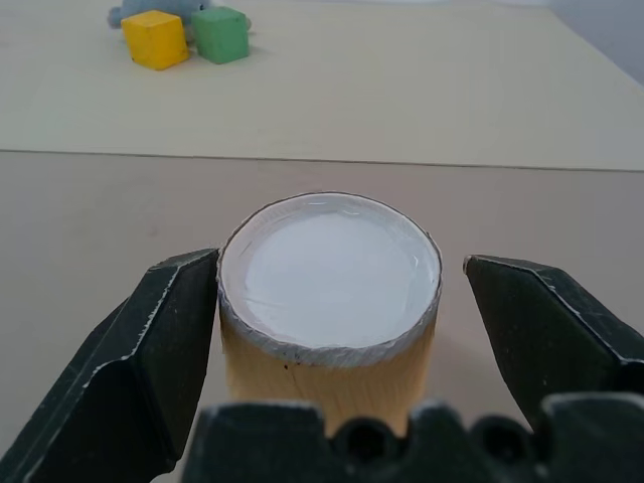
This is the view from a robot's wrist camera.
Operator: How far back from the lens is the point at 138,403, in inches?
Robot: 2.3 inches
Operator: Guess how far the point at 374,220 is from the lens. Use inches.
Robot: 4.2 inches
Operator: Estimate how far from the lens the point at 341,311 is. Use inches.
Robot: 3.3 inches
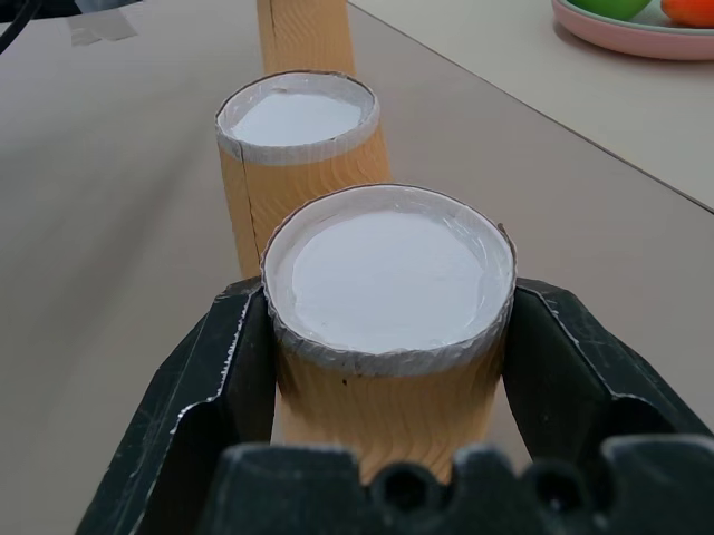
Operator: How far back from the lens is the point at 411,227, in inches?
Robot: 4.1 inches
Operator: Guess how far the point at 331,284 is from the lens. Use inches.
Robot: 3.6 inches
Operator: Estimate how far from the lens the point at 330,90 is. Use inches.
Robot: 6.1 inches
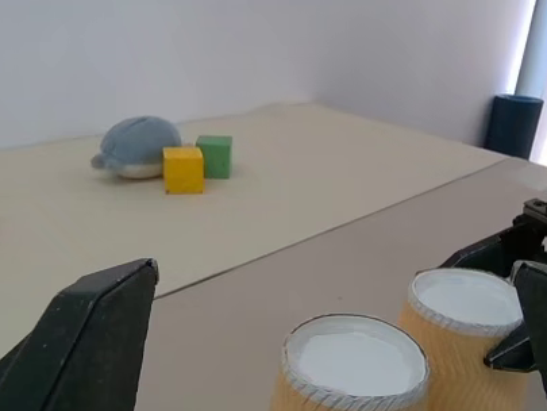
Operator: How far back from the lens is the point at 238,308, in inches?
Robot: 14.2 inches
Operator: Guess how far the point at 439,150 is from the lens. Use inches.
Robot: 30.7 inches
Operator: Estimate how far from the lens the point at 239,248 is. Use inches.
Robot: 17.5 inches
